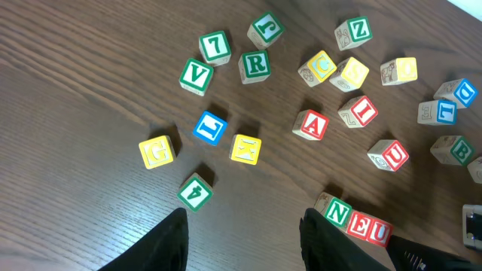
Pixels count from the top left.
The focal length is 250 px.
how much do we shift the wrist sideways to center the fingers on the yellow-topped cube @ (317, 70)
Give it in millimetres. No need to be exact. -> right 90 millimeters
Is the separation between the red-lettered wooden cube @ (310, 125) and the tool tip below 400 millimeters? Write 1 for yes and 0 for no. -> 1
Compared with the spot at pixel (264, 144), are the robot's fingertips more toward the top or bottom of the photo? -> bottom
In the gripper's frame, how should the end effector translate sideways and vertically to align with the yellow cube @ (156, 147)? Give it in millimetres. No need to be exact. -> left 93 millimeters, then down 56 millimeters
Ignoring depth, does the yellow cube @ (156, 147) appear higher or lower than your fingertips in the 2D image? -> higher
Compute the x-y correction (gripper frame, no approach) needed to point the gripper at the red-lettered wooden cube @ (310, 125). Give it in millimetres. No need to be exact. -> right 82 millimeters, then down 45 millimeters
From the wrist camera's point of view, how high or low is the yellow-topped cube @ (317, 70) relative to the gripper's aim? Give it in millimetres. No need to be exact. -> up 13 millimeters
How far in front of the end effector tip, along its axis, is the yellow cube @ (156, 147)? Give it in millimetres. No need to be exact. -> about 160 millimeters
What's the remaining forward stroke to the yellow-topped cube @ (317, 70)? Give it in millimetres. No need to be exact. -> about 229 millimeters
